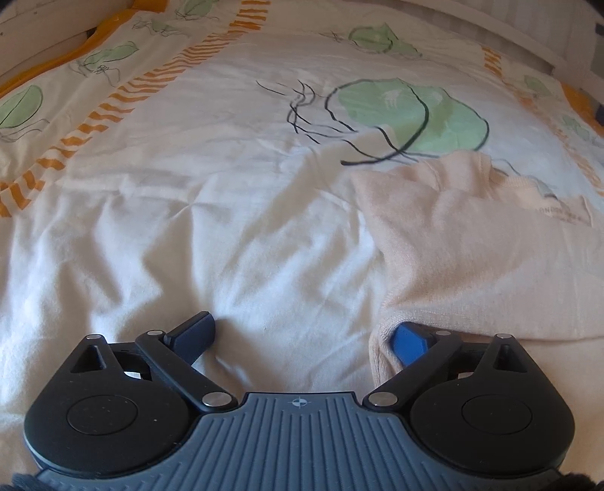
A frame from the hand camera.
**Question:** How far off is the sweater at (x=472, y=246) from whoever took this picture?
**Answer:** 16.1 centimetres

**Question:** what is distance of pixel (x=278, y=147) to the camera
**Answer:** 23.1 centimetres

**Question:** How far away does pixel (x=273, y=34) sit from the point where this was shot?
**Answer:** 58.9 centimetres

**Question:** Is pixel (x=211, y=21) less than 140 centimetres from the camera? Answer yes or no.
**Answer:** yes

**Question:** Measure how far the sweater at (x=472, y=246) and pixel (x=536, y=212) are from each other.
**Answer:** 11.2 centimetres

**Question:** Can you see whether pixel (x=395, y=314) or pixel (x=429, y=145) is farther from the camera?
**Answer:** pixel (x=429, y=145)

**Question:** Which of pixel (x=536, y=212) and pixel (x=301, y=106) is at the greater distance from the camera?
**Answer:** pixel (x=301, y=106)

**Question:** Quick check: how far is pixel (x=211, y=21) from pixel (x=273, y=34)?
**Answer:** 25.2 centimetres

